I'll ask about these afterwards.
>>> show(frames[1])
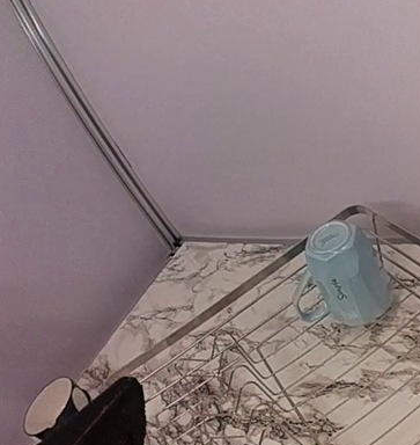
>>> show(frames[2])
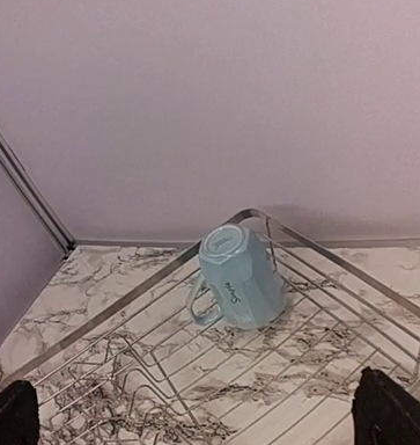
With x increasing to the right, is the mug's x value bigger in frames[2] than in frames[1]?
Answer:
no
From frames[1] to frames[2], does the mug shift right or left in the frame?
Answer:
left
